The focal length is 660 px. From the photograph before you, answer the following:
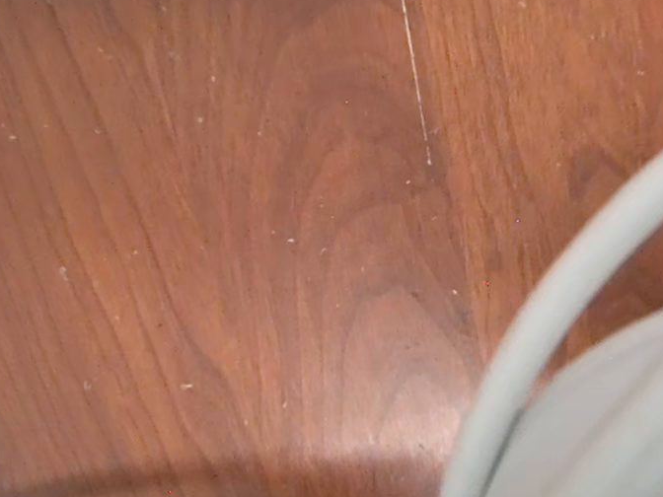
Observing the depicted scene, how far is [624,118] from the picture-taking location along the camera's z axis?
0.556ft

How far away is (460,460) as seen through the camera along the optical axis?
0.084m

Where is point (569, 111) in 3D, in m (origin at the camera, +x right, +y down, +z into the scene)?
(0.065, -0.035, 0.170)

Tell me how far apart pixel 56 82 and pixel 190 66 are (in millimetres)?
33

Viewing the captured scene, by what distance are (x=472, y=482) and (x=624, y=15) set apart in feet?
0.432

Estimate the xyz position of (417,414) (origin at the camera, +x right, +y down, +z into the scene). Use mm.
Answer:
(27, 45, 197)

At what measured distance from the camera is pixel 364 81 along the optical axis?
0.173 m

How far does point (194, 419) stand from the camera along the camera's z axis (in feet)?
0.663

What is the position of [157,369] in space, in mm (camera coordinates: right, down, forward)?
(-45, 30, 199)

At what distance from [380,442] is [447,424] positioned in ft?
0.066

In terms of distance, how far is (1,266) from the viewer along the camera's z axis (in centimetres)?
19.4

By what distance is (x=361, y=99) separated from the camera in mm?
175

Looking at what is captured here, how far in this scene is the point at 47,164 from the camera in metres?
0.186

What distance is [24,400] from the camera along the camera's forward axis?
0.204 meters

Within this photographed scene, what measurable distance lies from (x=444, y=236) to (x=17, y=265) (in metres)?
0.112

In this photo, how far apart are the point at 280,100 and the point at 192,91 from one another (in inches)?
0.86

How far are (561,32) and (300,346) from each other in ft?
0.355

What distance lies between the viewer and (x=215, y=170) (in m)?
0.183
